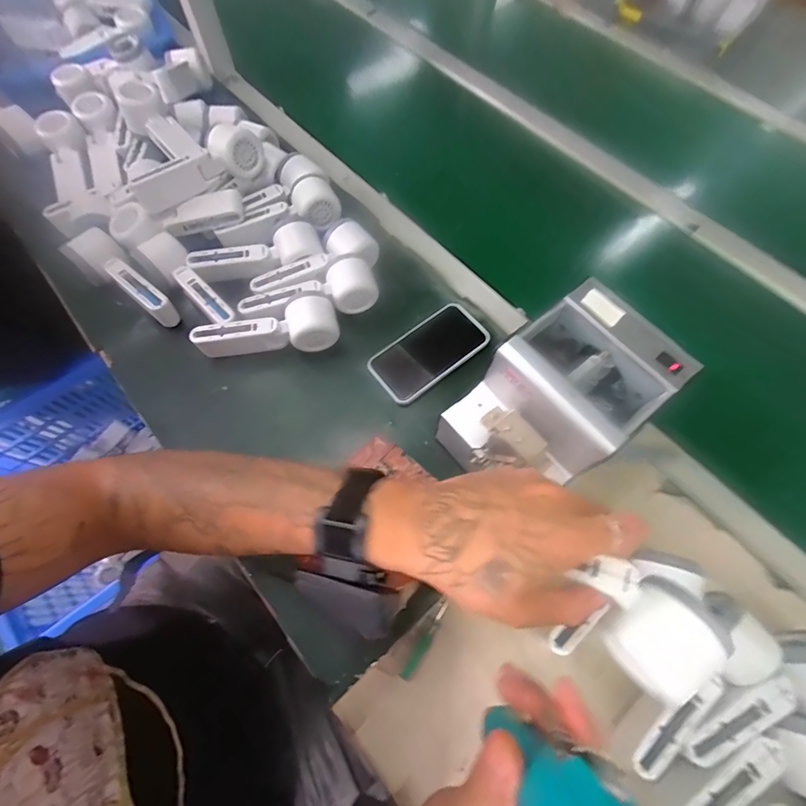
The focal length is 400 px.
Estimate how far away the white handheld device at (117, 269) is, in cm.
49.0
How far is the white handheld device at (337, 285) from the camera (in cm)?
49.0
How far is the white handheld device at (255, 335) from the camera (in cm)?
47.3
